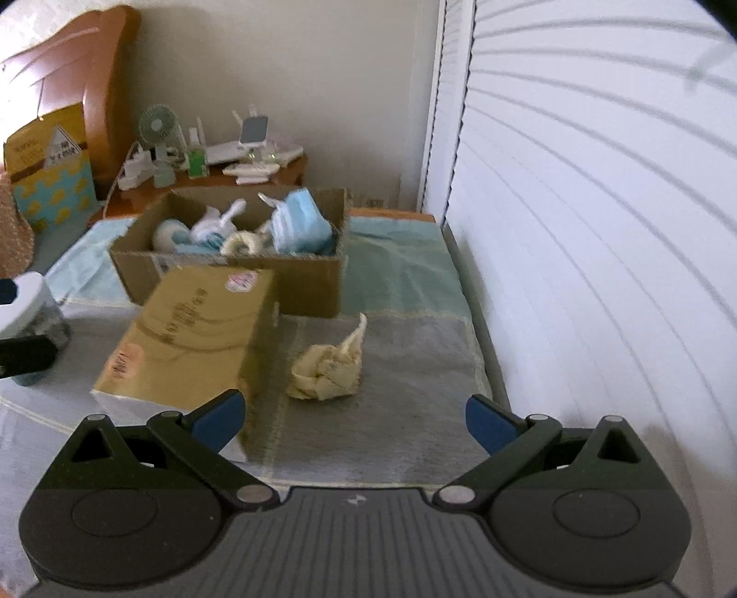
Taking depth into account, the spot at 351,342 and the spot at 103,169 are 94.0 centimetres apart.
Out of the spot at 244,63 and the spot at 351,342, closest to the camera is the spot at 351,342.
The picture puts the spot at 356,323 at a depth of 29.3 centimetres.
The camera depth at the spot at 205,347 is 19.0 centimetres.
Measured from the camera, the spot at 103,169 is 68.3 centimetres away.
